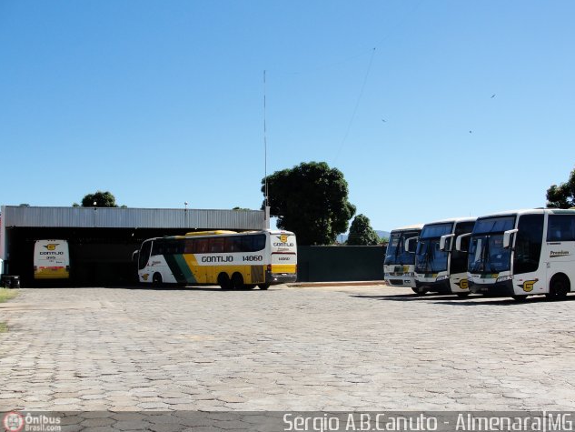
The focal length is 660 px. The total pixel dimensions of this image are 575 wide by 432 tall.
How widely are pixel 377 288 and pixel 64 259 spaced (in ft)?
69.1

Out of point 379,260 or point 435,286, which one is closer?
point 435,286

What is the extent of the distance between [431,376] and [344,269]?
39215 millimetres

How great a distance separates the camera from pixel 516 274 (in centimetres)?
2097

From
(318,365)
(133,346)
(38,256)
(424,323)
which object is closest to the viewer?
(318,365)

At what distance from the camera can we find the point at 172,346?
11.0 meters

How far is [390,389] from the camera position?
7162 millimetres

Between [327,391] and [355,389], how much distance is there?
0.33m

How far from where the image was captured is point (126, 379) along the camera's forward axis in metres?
7.89

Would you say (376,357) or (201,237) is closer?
(376,357)

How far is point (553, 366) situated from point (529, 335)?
136 inches

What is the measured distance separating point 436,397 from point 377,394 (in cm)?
61

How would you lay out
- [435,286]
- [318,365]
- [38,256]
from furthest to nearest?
[38,256], [435,286], [318,365]

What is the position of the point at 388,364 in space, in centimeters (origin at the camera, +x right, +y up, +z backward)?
(135, -199, -890)

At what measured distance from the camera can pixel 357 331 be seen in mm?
13245

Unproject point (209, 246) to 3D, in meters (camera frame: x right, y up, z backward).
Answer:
(-4.34, -1.67, -36.84)

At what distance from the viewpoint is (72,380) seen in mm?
7820

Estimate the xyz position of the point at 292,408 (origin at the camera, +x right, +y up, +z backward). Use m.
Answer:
(0.05, -1.80, -6.22)

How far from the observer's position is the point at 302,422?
18.7 feet

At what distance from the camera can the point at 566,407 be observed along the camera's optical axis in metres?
6.25

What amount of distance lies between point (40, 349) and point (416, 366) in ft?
19.7

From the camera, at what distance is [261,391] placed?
7071mm

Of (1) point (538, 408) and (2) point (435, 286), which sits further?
(2) point (435, 286)
